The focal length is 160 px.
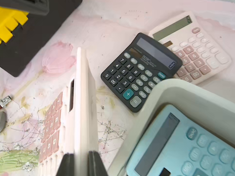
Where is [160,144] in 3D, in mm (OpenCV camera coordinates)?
(58, 75, 271)

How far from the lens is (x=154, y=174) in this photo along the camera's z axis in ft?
0.858

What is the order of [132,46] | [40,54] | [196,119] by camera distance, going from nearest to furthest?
[196,119] → [132,46] → [40,54]

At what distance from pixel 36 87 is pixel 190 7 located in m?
0.467

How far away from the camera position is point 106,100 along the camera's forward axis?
399mm

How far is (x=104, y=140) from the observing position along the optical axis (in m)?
0.366

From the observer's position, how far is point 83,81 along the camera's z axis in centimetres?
12.4

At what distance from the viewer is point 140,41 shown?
1.352ft

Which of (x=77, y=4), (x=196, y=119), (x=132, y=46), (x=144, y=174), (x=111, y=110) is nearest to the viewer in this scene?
(x=144, y=174)

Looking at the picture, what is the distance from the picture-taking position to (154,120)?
27.5 cm

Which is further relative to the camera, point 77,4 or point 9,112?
point 77,4

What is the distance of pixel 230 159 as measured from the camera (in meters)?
0.268

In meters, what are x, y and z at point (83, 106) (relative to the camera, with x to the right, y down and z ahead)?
(-0.024, 0.012, 0.112)

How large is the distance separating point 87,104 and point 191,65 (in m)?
0.339

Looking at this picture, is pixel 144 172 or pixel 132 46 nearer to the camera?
pixel 144 172

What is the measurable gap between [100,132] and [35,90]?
206 millimetres

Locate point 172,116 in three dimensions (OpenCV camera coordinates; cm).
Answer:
(7.9, 3.8, 28.4)

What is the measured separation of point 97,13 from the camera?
502mm

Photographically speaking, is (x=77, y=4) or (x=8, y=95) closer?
(x=8, y=95)

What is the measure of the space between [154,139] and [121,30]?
0.990 ft

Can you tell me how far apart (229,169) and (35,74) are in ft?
1.412

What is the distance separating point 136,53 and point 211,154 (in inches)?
8.95

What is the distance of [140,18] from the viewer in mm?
482
